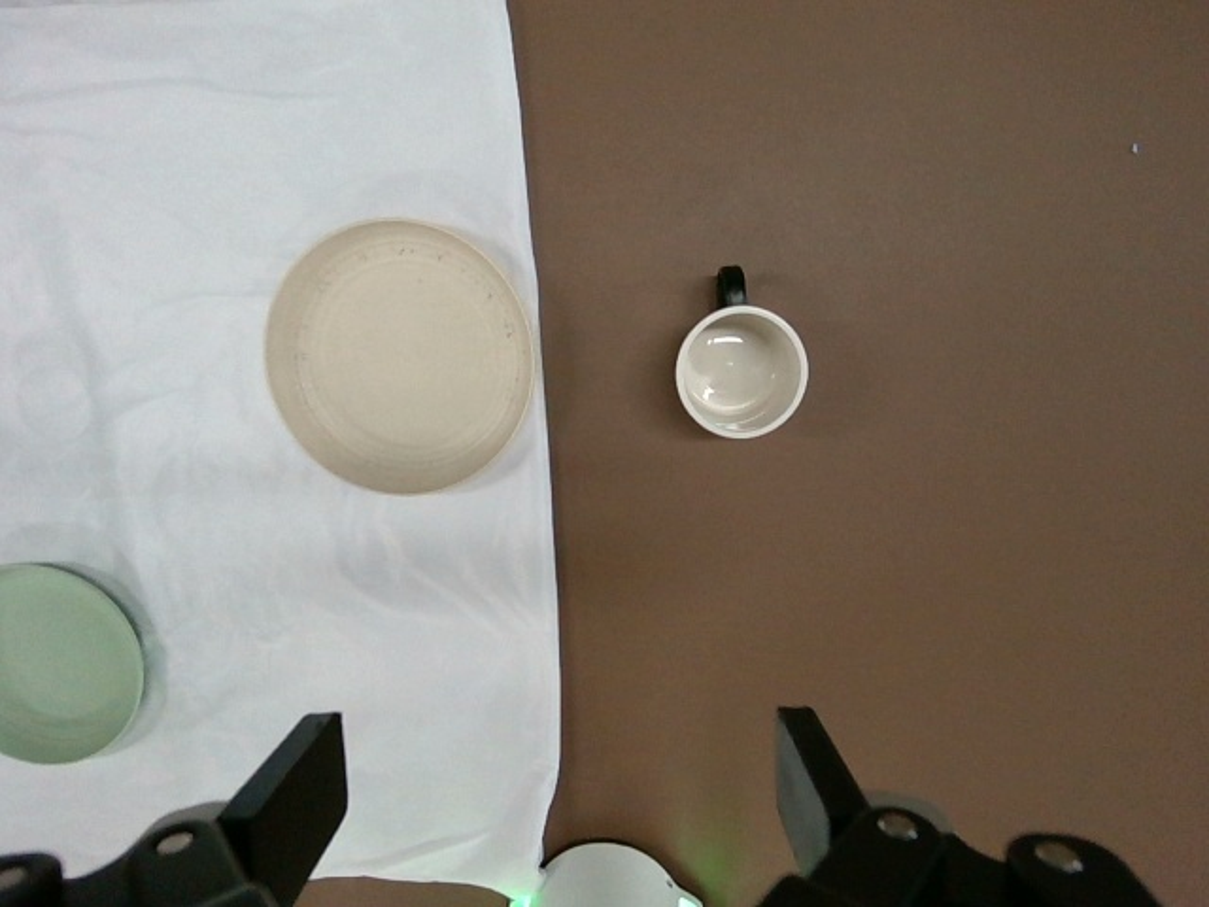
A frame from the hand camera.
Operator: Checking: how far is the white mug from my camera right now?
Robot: Approximately 58.3 cm
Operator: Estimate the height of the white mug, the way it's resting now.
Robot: Approximately 4.4 cm
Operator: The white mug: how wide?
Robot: Approximately 9.6 cm
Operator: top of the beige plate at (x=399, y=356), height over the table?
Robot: Approximately 3.2 cm
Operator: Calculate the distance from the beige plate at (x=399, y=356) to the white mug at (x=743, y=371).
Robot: Approximately 27.6 cm
